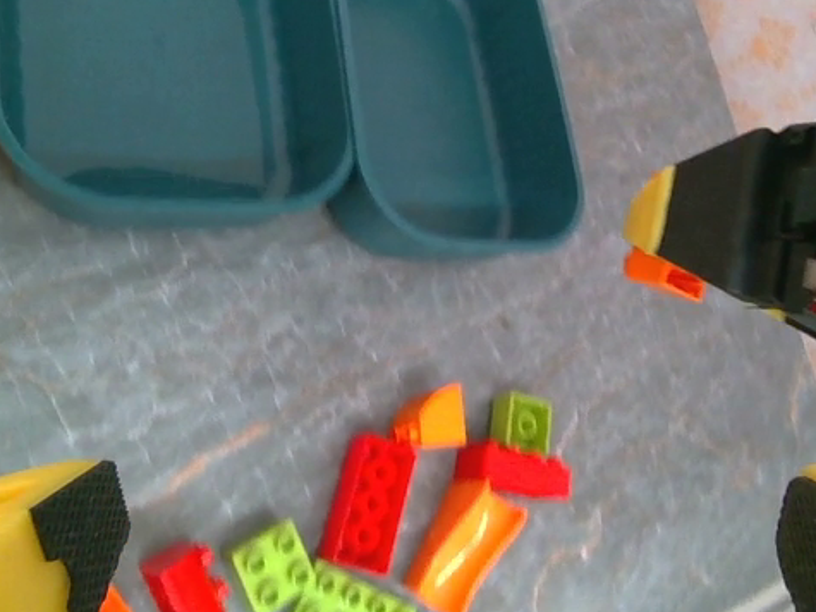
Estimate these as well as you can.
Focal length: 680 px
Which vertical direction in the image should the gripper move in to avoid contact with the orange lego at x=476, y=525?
up
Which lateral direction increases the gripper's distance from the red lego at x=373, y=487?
right
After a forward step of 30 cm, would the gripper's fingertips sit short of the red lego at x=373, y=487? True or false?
false
